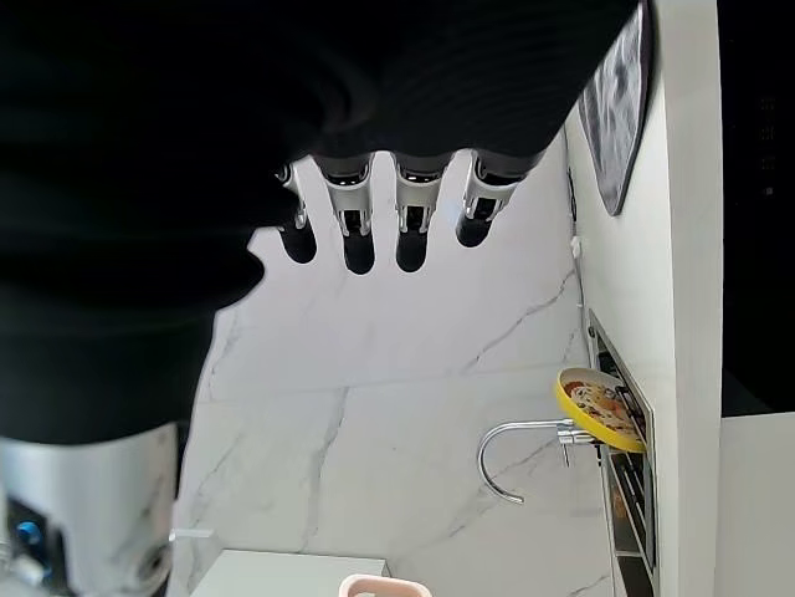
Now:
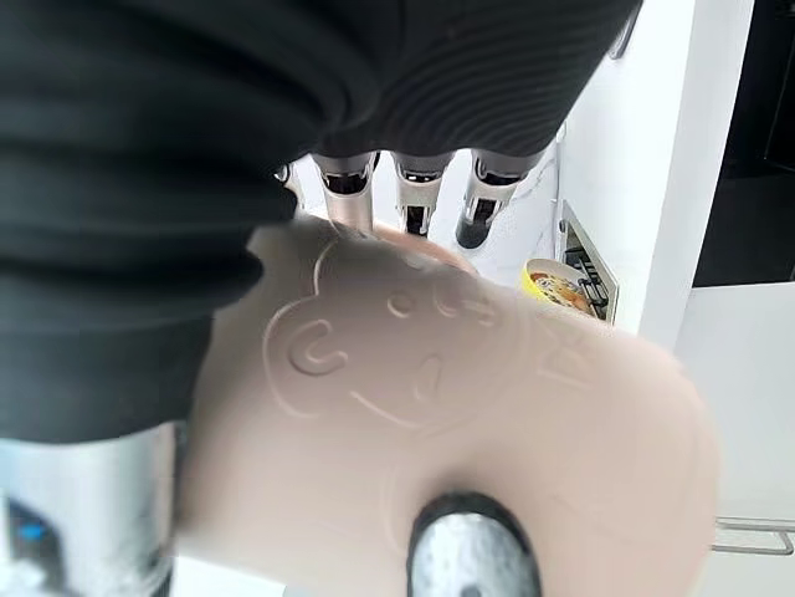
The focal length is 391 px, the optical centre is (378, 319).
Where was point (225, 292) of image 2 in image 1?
on the gripper
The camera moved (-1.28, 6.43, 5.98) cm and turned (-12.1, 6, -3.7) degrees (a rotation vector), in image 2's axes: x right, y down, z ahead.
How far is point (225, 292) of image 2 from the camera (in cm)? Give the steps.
Match in image 1: it moves with the camera, so can't triangulate
Estimated depth ≈ 6.5 cm
